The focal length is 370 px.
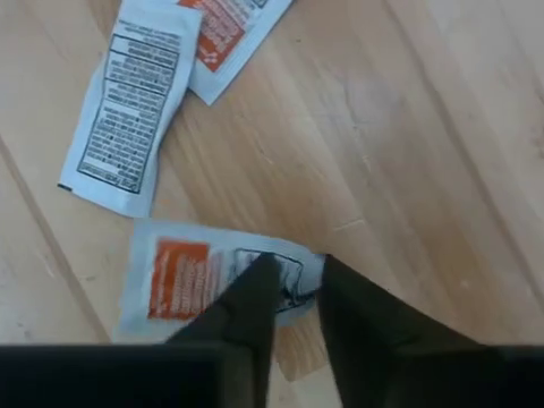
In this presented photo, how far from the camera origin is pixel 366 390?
71 mm

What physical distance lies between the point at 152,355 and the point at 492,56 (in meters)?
0.089

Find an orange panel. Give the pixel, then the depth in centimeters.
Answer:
(198, 285), 8.1 centimeters

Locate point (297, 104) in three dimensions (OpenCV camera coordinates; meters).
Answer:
(0.006, -0.022, 0.083)

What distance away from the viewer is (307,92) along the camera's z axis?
0.083 metres

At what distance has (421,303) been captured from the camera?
0.088 metres

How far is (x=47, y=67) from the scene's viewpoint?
0.271 feet

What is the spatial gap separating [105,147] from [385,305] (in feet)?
0.231

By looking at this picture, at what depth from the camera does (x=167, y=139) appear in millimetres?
84

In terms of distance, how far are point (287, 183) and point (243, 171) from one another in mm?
10

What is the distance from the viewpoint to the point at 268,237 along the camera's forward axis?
0.084 m

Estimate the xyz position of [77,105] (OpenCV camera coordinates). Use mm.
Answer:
(-45, -23, 83)

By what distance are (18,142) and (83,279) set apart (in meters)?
0.036

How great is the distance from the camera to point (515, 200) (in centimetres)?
8.5

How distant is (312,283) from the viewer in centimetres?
8.5
